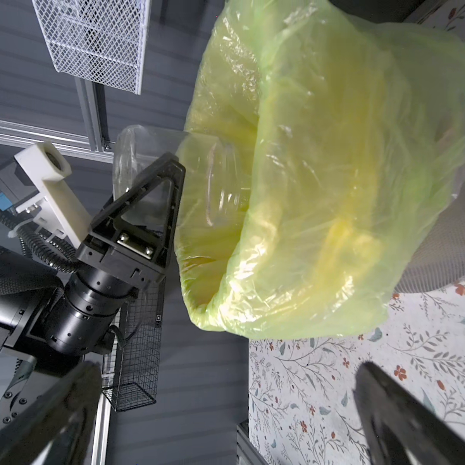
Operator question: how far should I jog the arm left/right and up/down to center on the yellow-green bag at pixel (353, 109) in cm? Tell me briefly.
About 5.5 centimetres right and 8.0 centimetres up.
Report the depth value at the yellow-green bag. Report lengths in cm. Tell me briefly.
Roughly 11.9 centimetres.
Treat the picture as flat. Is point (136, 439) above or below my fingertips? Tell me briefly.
In the picture, point (136, 439) is below the fingertips.
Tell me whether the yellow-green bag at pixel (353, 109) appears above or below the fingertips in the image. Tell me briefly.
The yellow-green bag at pixel (353, 109) appears above the fingertips in the image.
